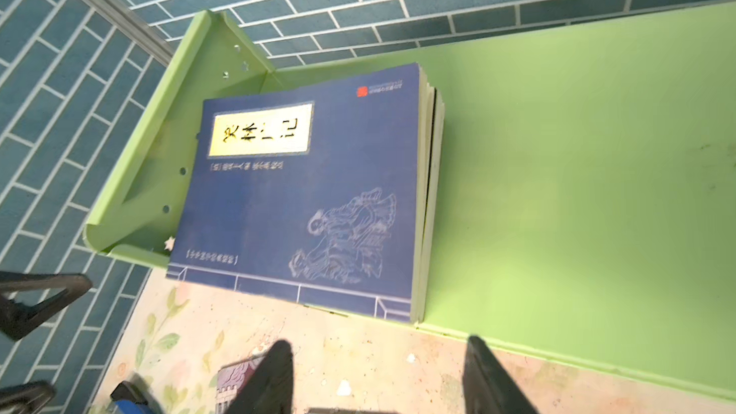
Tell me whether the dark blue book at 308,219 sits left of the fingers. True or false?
true

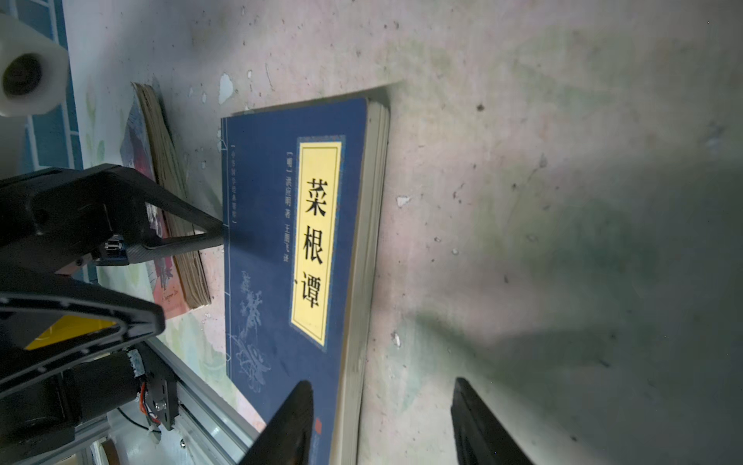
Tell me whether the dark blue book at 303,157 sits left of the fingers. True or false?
true

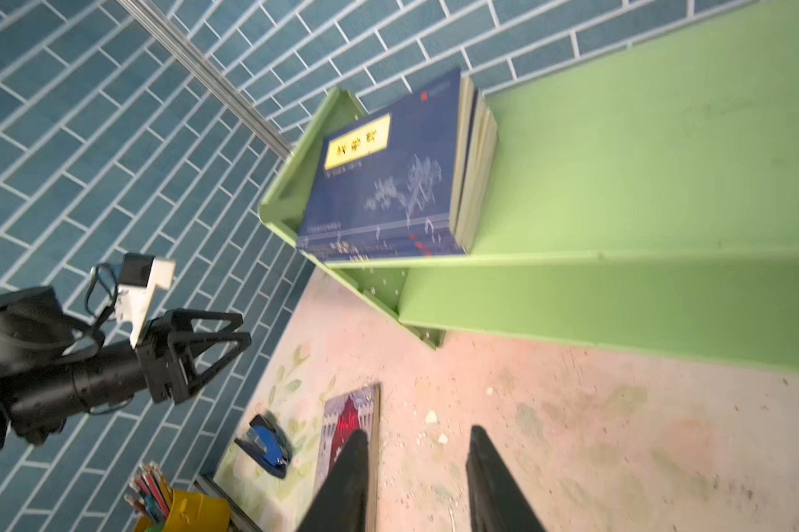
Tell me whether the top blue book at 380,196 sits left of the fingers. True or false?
true

